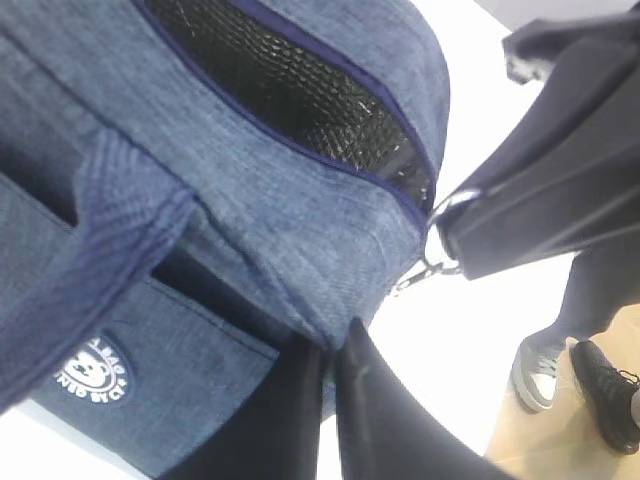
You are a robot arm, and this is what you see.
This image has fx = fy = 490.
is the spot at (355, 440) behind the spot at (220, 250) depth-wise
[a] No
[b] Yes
[a]

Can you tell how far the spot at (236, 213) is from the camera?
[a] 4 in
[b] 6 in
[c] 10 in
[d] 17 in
[a]

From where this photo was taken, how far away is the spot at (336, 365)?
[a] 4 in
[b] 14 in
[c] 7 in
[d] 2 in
[a]

